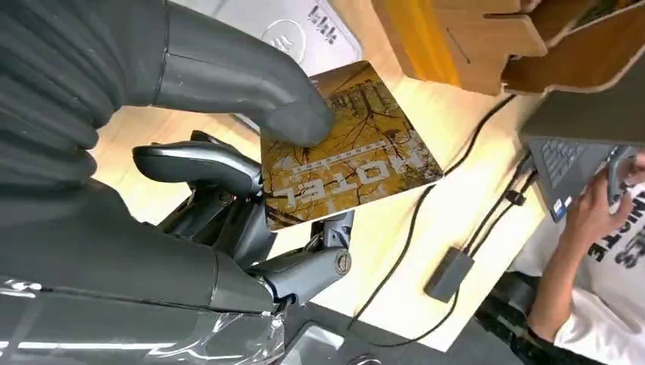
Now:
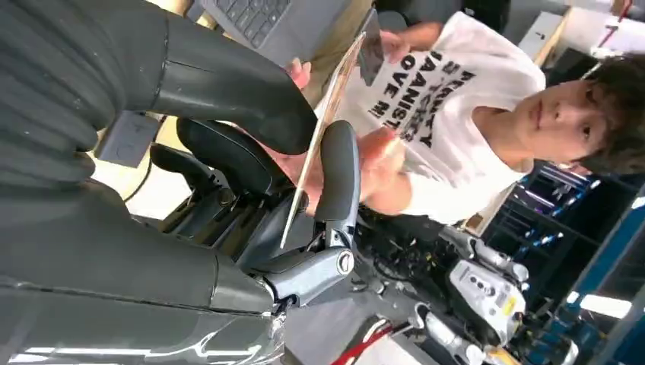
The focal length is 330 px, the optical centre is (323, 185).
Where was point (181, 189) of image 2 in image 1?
[457, 317]
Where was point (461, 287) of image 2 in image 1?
out of view
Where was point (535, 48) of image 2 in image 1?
out of view
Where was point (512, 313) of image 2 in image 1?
out of view
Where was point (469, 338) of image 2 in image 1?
out of view
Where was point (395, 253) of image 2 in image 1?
out of view
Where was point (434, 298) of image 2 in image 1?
out of view
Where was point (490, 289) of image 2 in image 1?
out of view
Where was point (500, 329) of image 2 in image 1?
out of view
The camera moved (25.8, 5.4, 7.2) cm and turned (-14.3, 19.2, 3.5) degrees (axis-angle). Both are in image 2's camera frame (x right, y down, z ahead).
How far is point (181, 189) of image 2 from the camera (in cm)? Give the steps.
Match in image 1: (457, 317)
Lens distortion: small
Corrected for the turn = (457, 317) rotated by (14.3, -19.2, -3.5) degrees = (340, 218)
Shift in x = 340 − 181 = 159 px
Pixels from centre = 340 − 323 = 17 px
Depth = (focal length × move right − pixels from centre × move ahead) ÷ shift = (330 × 25.8 − 17 × 7.2) ÷ 159 = (8514 − 122.4) ÷ 159 = 8391.6 ÷ 159 = 52.8 cm
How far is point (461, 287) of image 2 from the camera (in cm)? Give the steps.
Match in image 1: out of view, so can't triangulate
Depth by eye ≈ 167.8 cm
